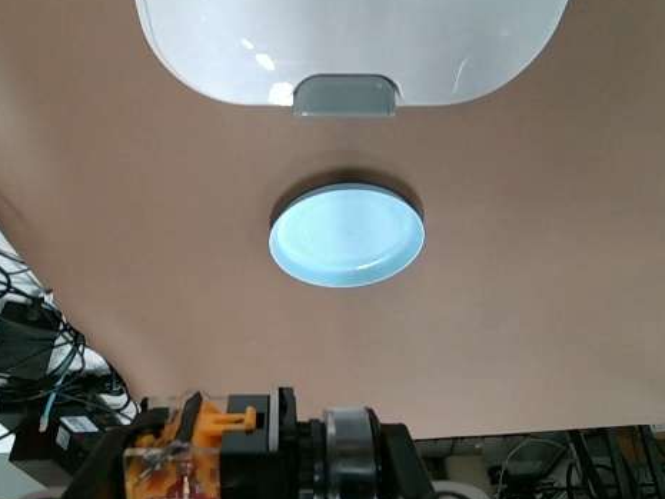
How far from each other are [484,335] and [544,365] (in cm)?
17.7

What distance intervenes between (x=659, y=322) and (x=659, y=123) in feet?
1.47

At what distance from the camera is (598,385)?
1.09 metres

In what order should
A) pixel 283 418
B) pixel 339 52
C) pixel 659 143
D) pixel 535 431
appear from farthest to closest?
pixel 535 431 > pixel 659 143 > pixel 339 52 > pixel 283 418

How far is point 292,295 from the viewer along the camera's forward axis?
0.79 metres

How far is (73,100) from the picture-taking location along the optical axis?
20.17 inches

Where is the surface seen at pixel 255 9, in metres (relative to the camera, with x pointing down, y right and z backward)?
(-0.131, -0.042, -0.298)

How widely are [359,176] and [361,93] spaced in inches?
10.74

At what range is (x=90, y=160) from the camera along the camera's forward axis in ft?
1.88

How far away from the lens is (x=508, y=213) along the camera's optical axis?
67.9cm

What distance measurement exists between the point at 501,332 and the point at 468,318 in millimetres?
80

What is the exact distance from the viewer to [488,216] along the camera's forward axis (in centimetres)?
68.2

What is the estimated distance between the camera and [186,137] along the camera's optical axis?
1.829 feet

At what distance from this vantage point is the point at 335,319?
0.85 metres

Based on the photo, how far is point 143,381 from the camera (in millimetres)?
988

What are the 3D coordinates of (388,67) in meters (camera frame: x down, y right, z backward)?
(-0.108, 0.033, -0.331)

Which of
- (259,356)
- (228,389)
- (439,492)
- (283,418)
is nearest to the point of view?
(439,492)

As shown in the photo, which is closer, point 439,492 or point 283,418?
point 439,492

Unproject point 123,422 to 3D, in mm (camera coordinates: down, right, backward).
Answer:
(348, -419, -1084)

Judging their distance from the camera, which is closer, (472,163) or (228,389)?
(472,163)

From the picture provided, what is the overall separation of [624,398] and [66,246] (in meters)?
1.08

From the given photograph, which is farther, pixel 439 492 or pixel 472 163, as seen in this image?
pixel 472 163

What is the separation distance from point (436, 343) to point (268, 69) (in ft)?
2.27
